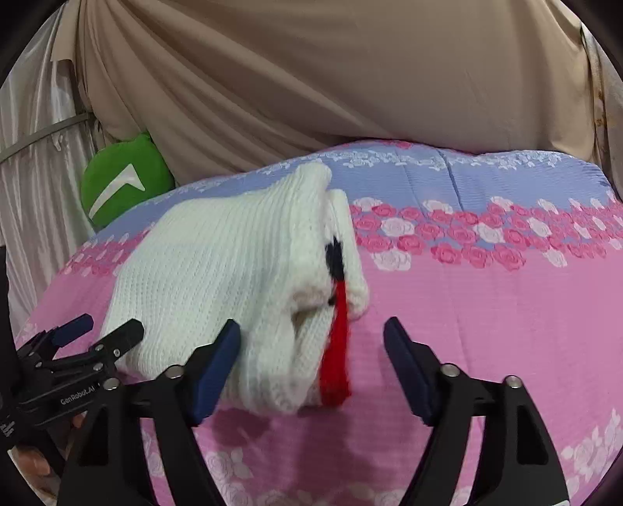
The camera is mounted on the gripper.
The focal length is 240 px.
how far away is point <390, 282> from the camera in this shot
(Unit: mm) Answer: roughly 209 millimeters
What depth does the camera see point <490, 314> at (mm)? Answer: roughly 156 millimeters
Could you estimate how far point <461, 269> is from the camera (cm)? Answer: roughly 19.8 centimeters
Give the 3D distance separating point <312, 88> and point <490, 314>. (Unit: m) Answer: roughly 0.497 meters
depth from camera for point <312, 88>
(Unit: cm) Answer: roughly 40.7 centimeters
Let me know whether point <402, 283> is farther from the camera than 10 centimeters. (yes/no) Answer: yes
